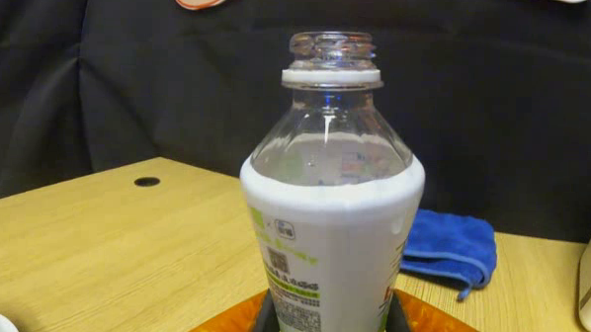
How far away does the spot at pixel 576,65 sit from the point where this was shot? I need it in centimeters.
23 cm
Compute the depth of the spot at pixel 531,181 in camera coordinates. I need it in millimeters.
316 mm
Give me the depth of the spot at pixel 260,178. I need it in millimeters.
87 mm
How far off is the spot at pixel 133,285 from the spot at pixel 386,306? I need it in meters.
0.28 m
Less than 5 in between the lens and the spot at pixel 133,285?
No
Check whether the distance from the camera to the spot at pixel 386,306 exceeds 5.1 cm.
Yes
